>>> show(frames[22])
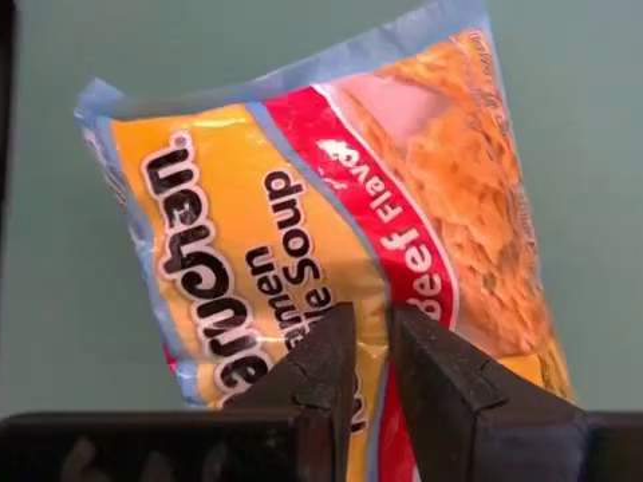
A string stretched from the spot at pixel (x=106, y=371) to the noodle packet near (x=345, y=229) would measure 13.5 cm.
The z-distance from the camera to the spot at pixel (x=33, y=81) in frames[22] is 16.6 cm.
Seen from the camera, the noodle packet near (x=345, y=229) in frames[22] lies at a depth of 10.2 cm.
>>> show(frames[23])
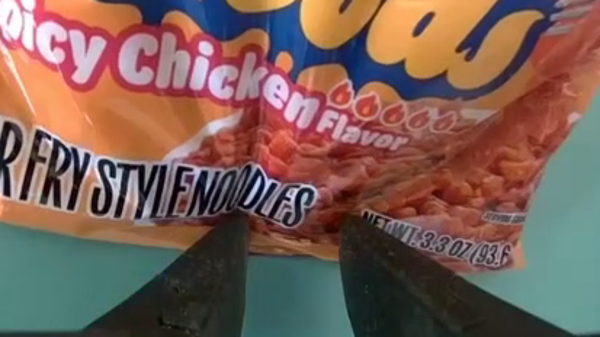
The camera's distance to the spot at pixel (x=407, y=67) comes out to 7.6 cm.
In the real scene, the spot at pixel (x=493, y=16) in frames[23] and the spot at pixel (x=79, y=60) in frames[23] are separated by 6.3 cm, point to point.
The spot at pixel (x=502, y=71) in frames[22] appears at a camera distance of 14.1 cm.
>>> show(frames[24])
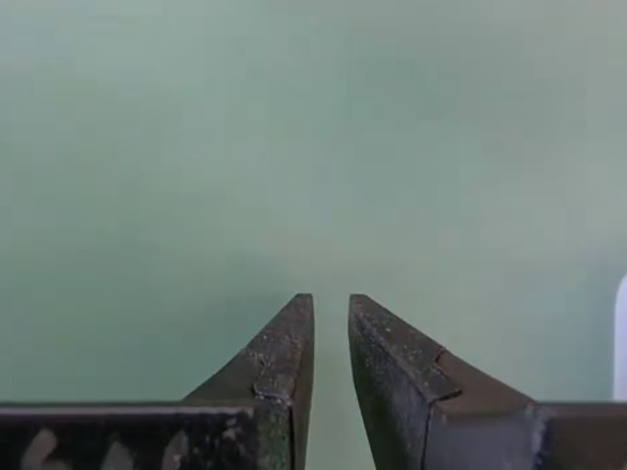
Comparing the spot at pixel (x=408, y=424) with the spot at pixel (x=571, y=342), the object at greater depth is the spot at pixel (x=571, y=342).
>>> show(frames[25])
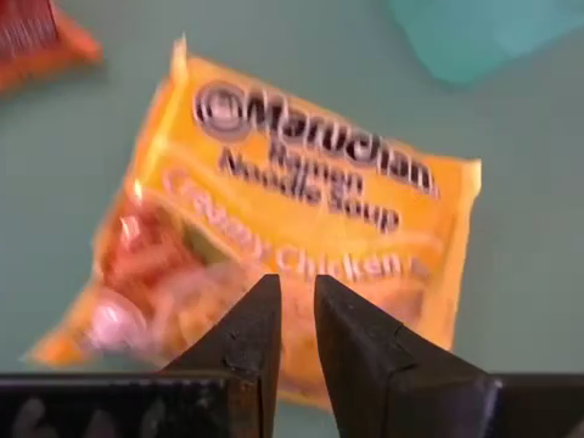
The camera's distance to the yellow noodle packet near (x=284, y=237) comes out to 13.9 cm.
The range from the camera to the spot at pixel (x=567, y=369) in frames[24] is 17.4 cm.
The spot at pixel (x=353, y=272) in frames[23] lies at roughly 9.4 cm from the camera.
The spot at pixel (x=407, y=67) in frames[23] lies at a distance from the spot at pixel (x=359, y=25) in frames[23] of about 1.1 cm.
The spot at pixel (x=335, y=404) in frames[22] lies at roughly 6.1 cm from the camera.
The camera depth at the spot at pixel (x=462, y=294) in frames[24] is 15.4 cm.
